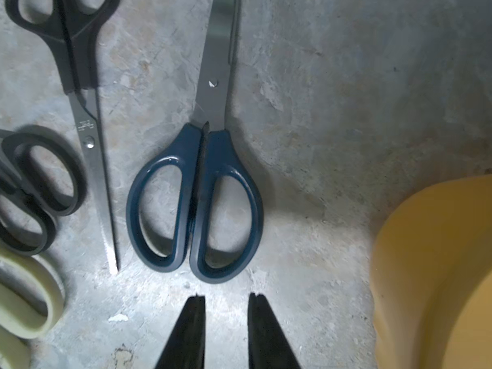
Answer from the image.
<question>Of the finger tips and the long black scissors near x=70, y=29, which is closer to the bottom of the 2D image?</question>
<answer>The finger tips</answer>
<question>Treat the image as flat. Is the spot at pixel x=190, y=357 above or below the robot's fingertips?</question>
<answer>Below</answer>
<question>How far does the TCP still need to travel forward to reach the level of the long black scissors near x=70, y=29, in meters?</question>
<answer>About 0.086m</answer>
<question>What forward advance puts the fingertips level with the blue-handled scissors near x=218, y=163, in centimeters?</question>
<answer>About 5.7cm</answer>
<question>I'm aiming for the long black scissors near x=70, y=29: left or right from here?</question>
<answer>Left</answer>
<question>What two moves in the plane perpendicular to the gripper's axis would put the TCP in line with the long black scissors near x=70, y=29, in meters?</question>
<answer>0.078m to the left; 0.079m up</answer>
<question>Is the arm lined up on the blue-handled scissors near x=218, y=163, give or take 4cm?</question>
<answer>Yes</answer>
